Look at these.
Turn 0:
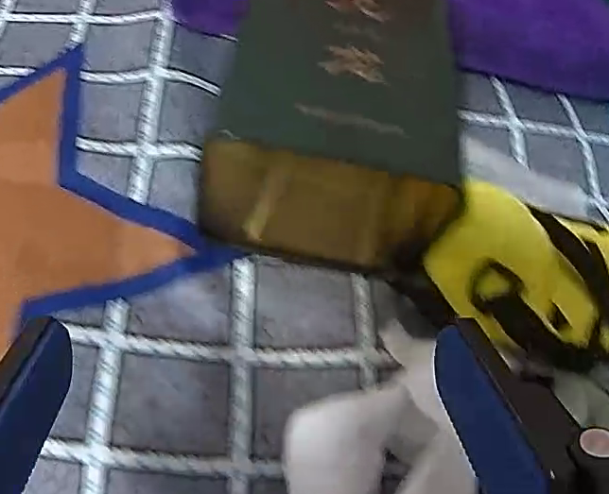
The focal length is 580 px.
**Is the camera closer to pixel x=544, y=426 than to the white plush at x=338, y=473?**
yes

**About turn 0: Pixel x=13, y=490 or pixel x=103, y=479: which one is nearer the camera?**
I'd say pixel x=13, y=490.

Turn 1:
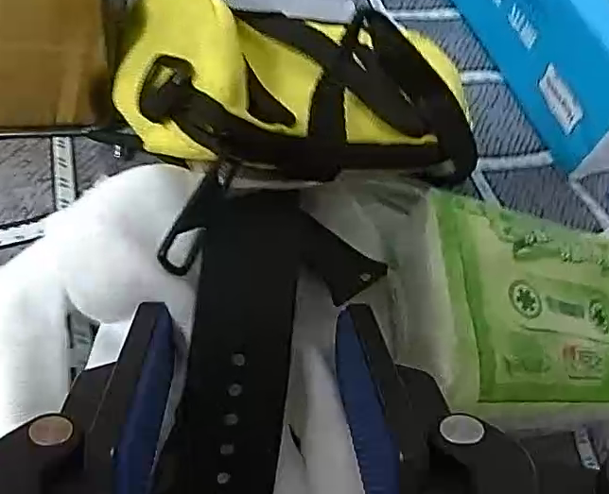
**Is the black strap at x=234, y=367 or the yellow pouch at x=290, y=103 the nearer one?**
It's the black strap.

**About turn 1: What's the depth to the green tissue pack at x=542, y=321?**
About 0.127 m from the camera.

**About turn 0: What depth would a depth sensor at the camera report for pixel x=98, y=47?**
The depth is 0.243 m.

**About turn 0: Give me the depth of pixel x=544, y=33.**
The camera is 0.260 m from pixel x=544, y=33.

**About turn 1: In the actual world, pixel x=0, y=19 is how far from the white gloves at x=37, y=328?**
They're about 0.076 m apart.

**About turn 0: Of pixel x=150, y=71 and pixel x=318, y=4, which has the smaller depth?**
Pixel x=318, y=4.

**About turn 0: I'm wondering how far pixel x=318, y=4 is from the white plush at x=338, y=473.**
I get 0.153 m.

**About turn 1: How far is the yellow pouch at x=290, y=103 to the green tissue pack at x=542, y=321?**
Approximately 0.078 m.

